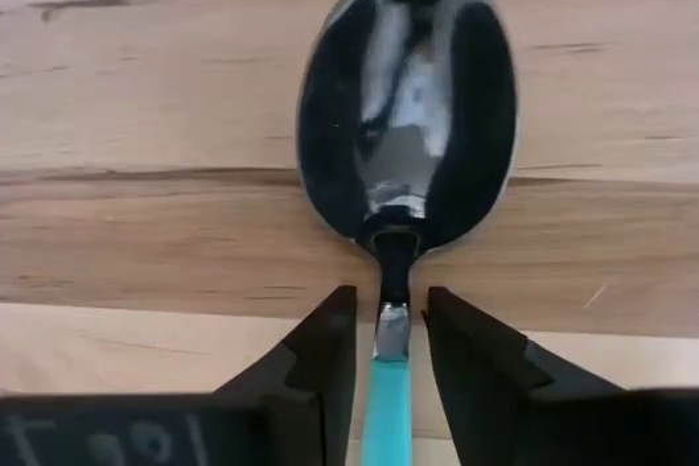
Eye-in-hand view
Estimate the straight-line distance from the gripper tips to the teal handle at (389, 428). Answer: 31 millimetres.
